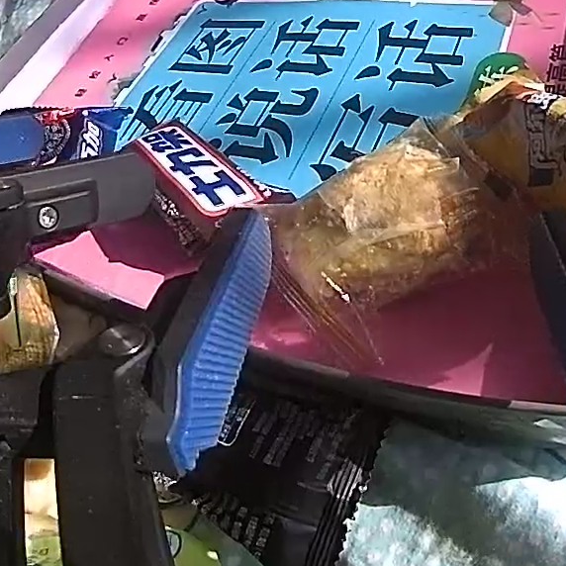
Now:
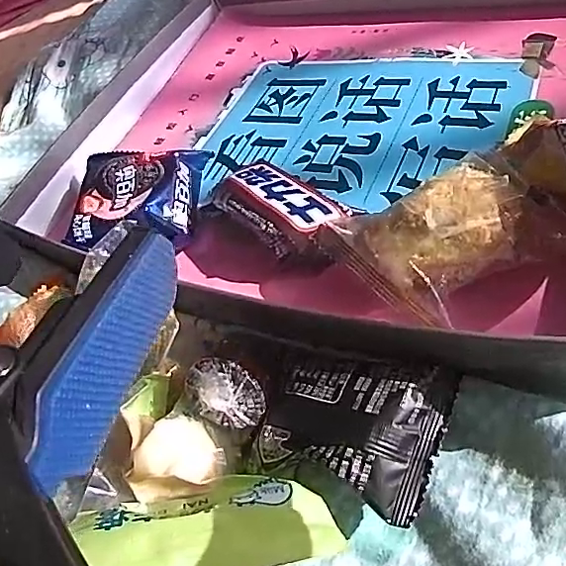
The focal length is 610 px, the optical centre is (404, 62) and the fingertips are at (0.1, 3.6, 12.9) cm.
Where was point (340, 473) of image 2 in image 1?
[233, 534]
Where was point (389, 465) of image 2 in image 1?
[293, 528]
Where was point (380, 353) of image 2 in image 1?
[291, 382]
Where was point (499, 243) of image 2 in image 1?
[441, 251]
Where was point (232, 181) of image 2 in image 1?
[137, 146]
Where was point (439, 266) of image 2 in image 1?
[363, 278]
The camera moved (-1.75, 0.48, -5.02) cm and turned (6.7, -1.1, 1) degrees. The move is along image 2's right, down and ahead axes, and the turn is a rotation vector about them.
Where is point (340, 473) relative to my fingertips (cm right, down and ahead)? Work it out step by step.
Same point in image 1: (233, 534)
Lens distortion: too large to triangulate
Depth ≈ 14.2 cm
Right of the camera ≈ -1.8 cm
Down from the camera ≈ 11.5 cm
From the fingertips = (right, down, depth) - fingertips = (-1.8, 11.5, 14.2) - (0.1, 3.6, 12.9) = (-1.9, 7.9, 1.3) cm
Between the fingers? no
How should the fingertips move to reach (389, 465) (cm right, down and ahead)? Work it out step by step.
Same point in image 1: (293, 528)
Lens distortion: too large to triangulate
Depth ≈ 14.6 cm
Right of the camera ≈ -0.4 cm
Down from the camera ≈ 11.5 cm
From the fingertips = (right, down, depth) - fingertips = (-0.4, 11.5, 14.6) - (0.1, 3.6, 12.9) = (-0.5, 7.9, 1.7) cm
Between the fingers? no
